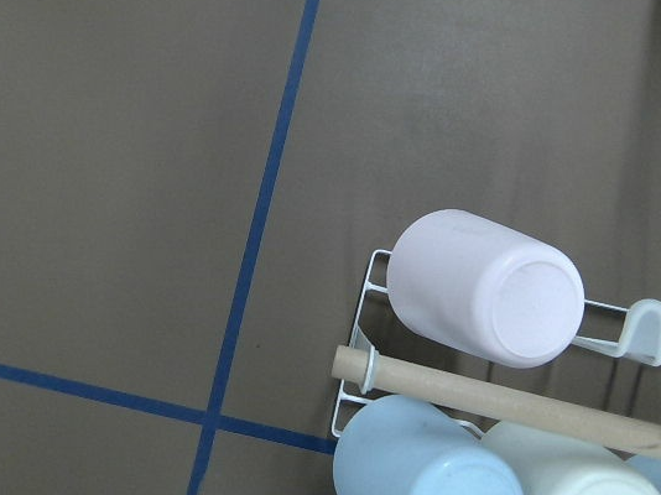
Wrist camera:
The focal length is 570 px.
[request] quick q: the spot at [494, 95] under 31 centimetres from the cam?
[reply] no
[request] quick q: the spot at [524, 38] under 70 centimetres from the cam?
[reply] yes
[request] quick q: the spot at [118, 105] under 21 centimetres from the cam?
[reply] no
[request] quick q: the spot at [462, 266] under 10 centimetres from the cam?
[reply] no
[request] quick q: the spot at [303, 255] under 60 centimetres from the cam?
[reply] yes
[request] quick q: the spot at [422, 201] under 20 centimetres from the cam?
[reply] no
